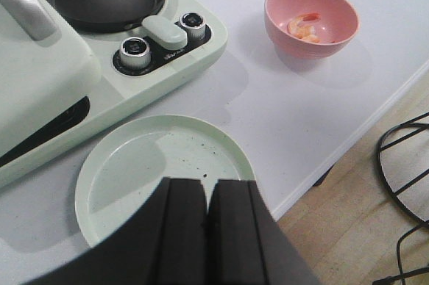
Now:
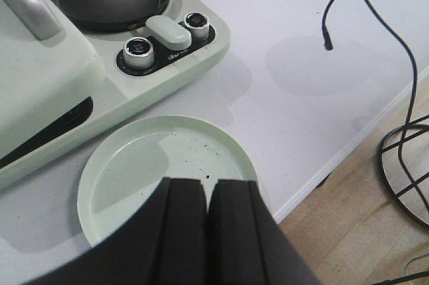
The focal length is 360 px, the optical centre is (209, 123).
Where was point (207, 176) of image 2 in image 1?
[205, 175]
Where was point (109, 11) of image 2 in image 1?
[105, 11]
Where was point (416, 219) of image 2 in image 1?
[414, 218]
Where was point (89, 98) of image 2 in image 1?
[85, 97]
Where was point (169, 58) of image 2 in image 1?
[166, 58]
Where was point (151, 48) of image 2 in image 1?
[147, 48]
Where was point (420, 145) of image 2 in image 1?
[418, 143]
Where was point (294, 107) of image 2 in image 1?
[291, 106]
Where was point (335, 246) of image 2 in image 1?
[334, 244]
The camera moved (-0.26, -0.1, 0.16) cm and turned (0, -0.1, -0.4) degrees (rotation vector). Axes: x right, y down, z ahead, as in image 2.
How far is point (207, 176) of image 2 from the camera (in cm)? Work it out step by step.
In image 1: (205, 175)
Lens distortion: small
Corrected for the turn = (205, 175) rotated by (0, 0.1, 0.4) degrees = (205, 175)
Disparity in x = 205 − 207 = -2 px, too small to triangulate
Estimated depth ≈ 40.3 cm
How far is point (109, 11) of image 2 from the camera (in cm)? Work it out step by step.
In image 1: (105, 11)
Lens distortion: small
Corrected for the turn = (105, 11) rotated by (0, 0.1, 0.4) degrees = (106, 10)
Disparity in x = 106 − 109 = -3 px, too small to triangulate
Estimated depth ≈ 46.4 cm
